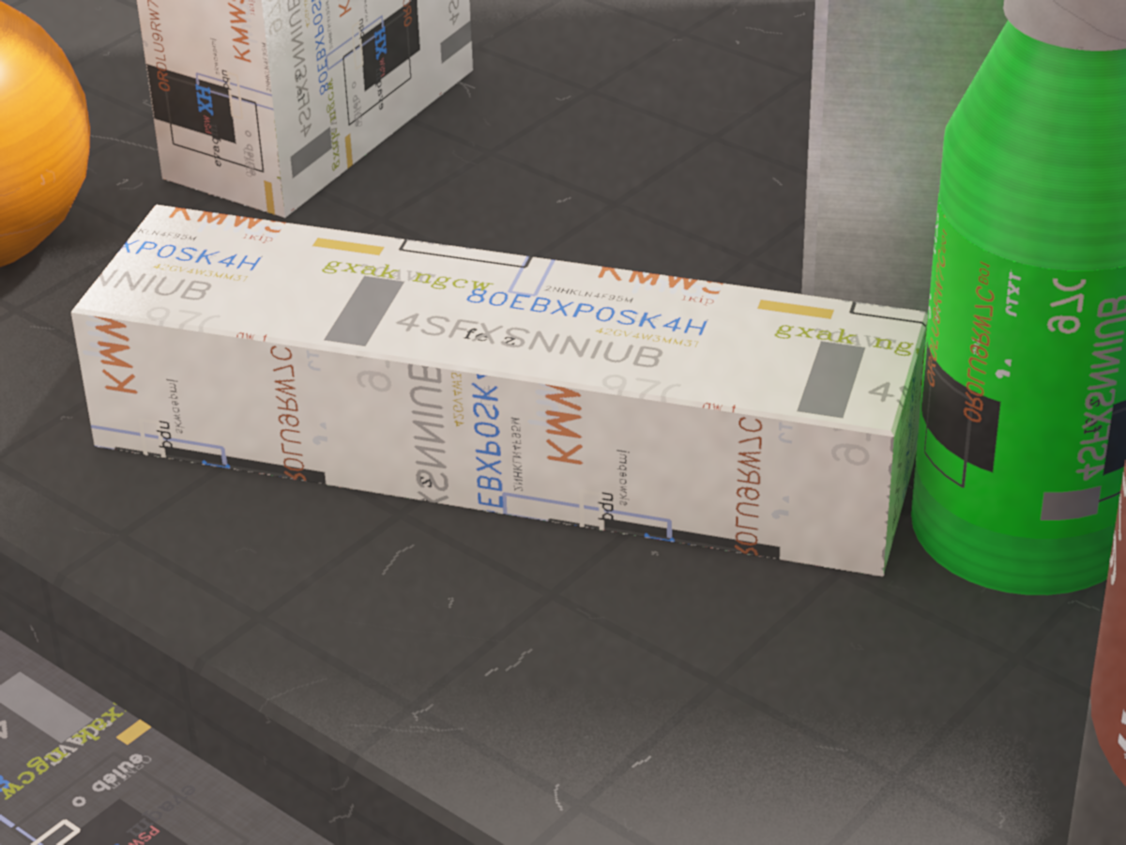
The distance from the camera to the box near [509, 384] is 19 inches.
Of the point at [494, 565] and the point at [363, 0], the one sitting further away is the point at [363, 0].
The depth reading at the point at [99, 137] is 25 inches.
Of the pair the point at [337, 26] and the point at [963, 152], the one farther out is the point at [337, 26].
